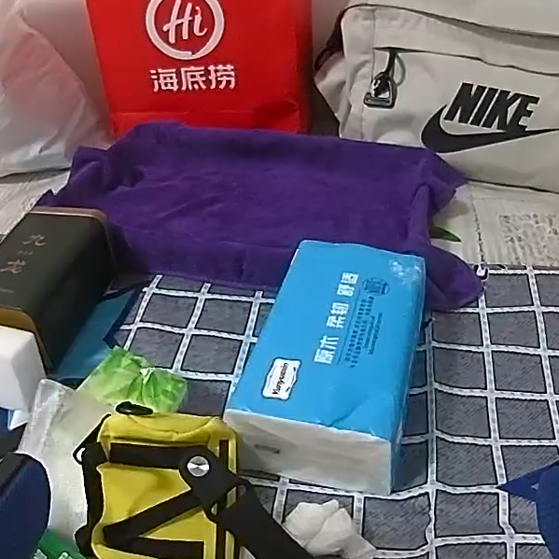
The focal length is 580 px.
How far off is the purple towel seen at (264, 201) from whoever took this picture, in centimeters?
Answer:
~54.2 centimeters
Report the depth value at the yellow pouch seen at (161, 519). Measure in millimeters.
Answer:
~269 millimeters
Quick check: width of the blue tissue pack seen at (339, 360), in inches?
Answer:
~3.6 inches
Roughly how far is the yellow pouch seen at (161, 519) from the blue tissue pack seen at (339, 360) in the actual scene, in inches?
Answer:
~4.9 inches
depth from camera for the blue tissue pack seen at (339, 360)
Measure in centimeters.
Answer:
~30.6 centimeters
